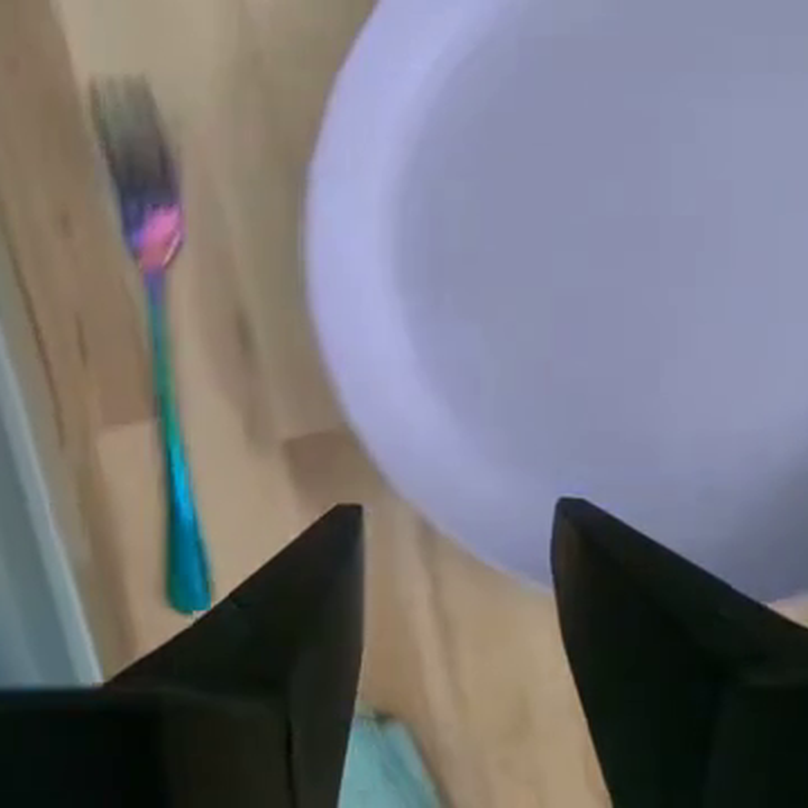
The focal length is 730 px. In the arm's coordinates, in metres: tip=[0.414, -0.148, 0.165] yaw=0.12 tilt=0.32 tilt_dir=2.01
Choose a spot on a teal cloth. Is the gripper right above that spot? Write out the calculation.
Teal cloth: at (384, 773)
Spot straight below the gripper: (462, 429)
Error right in the picture ≈ -0.029 m
Error up in the picture ≈ -0.134 m
Picture right, in the arm's axes = (cos(yaw), sin(yaw)) = (cos(0.12), sin(0.12)) = (0.993, 0.120)
Picture up, in the arm's axes = (-sin(yaw), cos(yaw)) = (-0.120, 0.993)
Move = error right · picture right + error up · picture up = -0.029 · (0.993, 0.120) + (-0.134) · (-0.120, 0.993) = (-0.013, -0.137) m
New position = tip + move = (0.414, -0.148) + (-0.013, -0.137) = (0.401, -0.285) m
Length of the move = √((-0.013)² + (-0.137)²) = 0.138 m
Lined up (within 0.02 m)? 0.138 ≥ 0.02, so no
